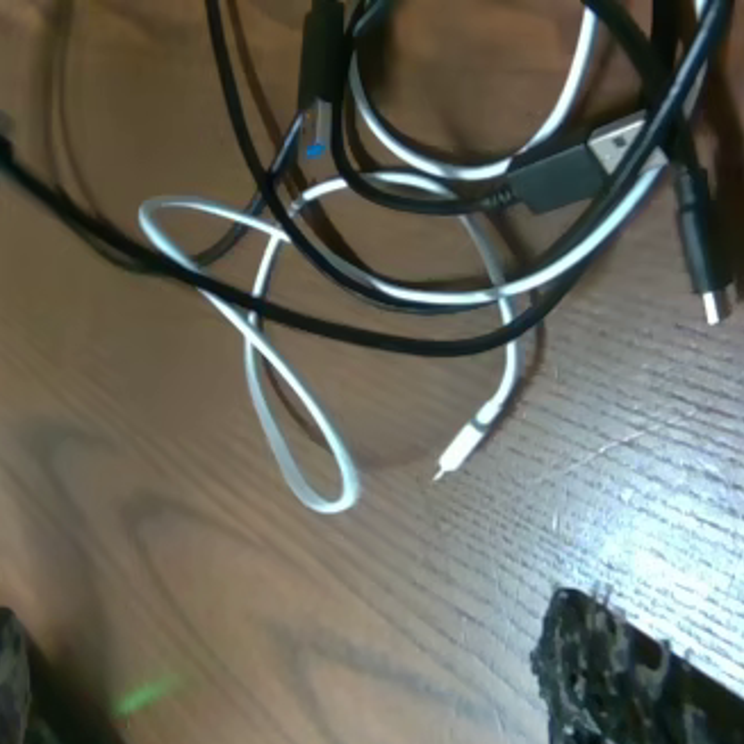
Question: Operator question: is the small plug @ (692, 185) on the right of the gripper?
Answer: yes

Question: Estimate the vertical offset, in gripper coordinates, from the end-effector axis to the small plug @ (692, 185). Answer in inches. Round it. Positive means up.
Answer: 2

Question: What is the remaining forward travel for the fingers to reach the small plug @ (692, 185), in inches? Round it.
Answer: 3

